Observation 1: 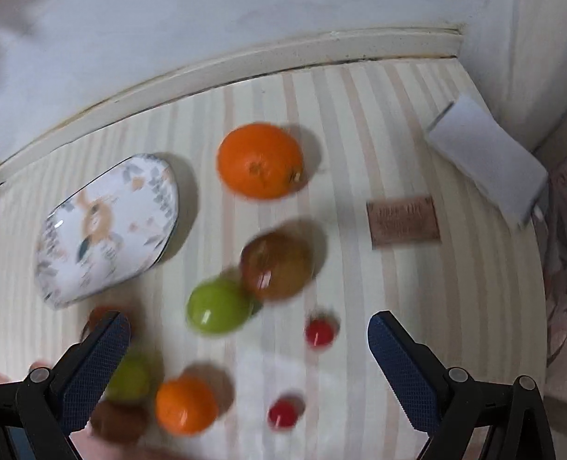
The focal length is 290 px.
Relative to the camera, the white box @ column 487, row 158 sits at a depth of 25.0cm.
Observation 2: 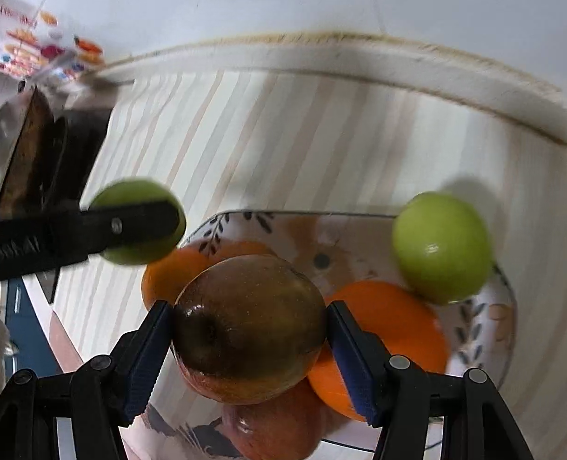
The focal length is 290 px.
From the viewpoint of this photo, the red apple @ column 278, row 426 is 12.9cm away.
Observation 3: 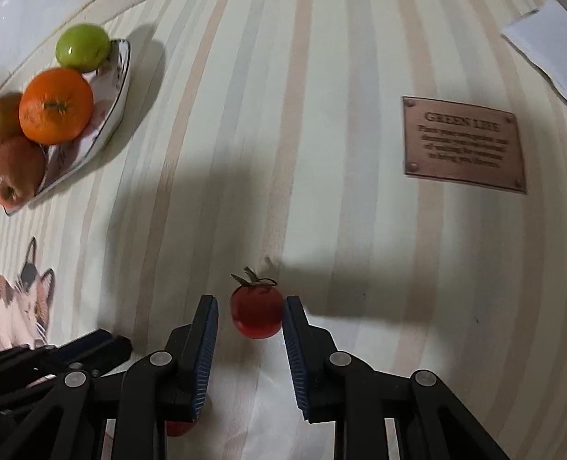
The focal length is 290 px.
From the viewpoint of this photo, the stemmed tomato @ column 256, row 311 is 12.1cm away.
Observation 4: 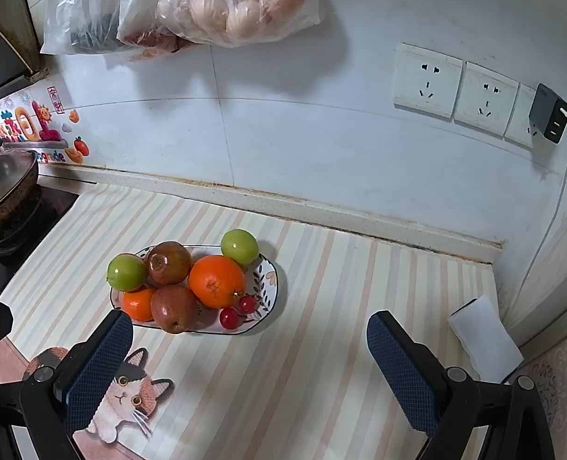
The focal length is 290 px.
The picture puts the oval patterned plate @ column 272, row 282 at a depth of 43.0cm.
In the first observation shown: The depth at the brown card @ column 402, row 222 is 26.6cm.
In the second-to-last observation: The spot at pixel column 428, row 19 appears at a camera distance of 14.1cm.
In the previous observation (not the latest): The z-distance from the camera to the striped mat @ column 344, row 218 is 14.1cm.
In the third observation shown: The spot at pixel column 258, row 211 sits 15.5cm from the camera.
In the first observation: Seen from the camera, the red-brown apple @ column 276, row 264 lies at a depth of 22.3cm.
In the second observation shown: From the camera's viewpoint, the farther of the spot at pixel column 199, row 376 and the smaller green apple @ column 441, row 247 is the smaller green apple @ column 441, row 247.
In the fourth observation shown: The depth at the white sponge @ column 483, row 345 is 34.8cm.
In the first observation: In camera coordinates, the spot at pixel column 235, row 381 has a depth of 25.2cm.
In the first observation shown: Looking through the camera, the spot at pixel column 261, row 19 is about 27.4cm away.
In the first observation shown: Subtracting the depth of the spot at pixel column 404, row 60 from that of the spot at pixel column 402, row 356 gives -23.4cm.
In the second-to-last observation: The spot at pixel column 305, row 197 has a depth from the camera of 14.9cm.
